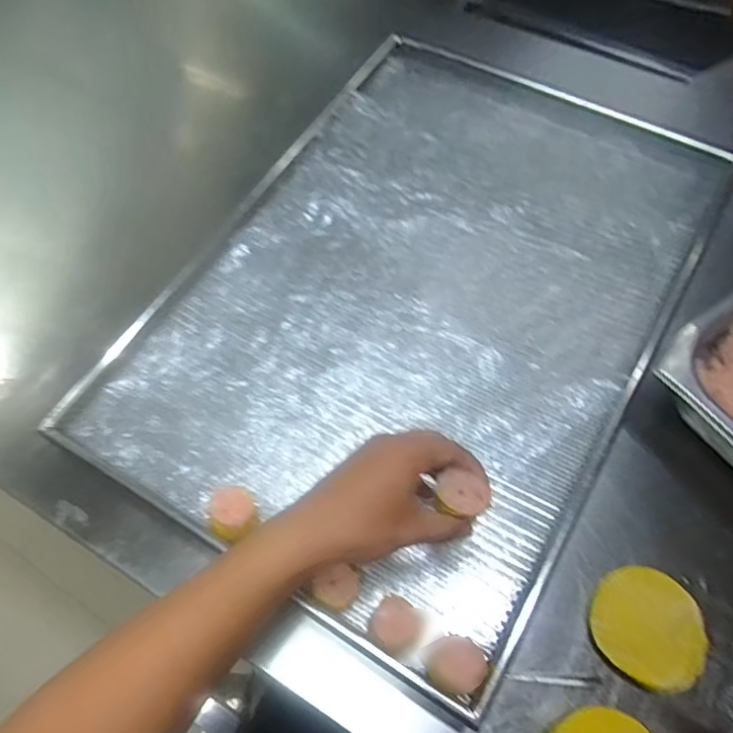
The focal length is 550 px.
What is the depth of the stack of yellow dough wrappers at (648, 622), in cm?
41.0
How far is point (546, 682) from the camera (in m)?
0.399
